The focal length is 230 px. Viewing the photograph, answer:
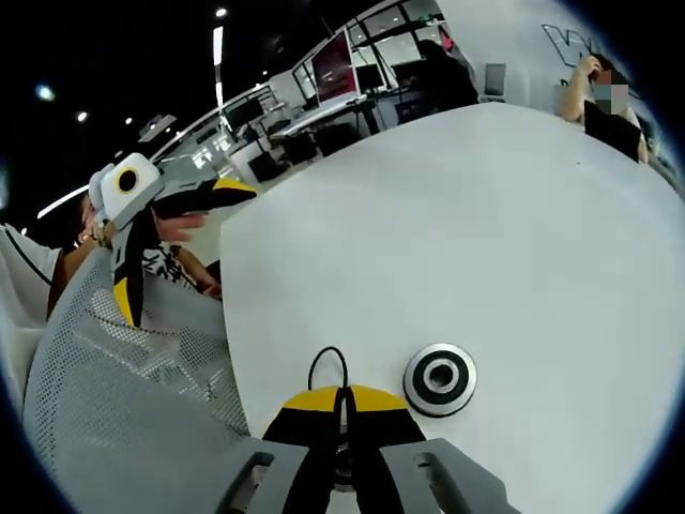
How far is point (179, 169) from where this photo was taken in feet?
12.50

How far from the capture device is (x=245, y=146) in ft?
10.11

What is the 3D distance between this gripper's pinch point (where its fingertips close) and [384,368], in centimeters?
2.6

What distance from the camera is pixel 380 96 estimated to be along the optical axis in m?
1.54

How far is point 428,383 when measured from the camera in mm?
104

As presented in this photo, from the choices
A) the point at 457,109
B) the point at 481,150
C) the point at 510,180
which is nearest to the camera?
the point at 510,180

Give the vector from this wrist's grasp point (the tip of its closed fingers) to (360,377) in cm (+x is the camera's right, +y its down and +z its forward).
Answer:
(0.6, 0.8, 1.5)

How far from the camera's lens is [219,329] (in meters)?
0.24

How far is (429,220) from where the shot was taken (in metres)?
0.22

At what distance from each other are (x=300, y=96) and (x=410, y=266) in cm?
585.3

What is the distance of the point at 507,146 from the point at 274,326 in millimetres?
476

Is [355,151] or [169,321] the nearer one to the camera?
[169,321]

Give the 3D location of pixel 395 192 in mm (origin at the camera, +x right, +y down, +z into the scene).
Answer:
(67, -108, 281)

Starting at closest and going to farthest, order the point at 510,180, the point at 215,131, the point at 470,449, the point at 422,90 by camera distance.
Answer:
1. the point at 470,449
2. the point at 510,180
3. the point at 422,90
4. the point at 215,131

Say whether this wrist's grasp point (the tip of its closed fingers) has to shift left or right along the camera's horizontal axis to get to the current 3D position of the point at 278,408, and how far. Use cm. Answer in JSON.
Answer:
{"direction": "left", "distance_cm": 5.2}

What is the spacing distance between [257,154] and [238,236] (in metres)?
3.67

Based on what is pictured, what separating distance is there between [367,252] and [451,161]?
0.751 ft

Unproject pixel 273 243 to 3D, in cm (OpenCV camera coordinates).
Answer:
(-9.8, -4.2, 29.9)

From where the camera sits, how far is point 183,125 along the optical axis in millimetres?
3425

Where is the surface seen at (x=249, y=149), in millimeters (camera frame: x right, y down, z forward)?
(-1581, -2082, 3130)

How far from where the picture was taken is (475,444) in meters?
0.08

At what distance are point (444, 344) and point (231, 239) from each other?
1.251 ft

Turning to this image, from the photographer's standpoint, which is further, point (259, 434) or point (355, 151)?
point (355, 151)

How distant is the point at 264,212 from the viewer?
0.40 metres

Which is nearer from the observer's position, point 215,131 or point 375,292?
point 375,292

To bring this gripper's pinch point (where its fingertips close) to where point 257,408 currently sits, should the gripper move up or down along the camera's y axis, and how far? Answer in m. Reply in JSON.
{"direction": "down", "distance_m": 0.043}

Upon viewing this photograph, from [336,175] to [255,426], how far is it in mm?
400
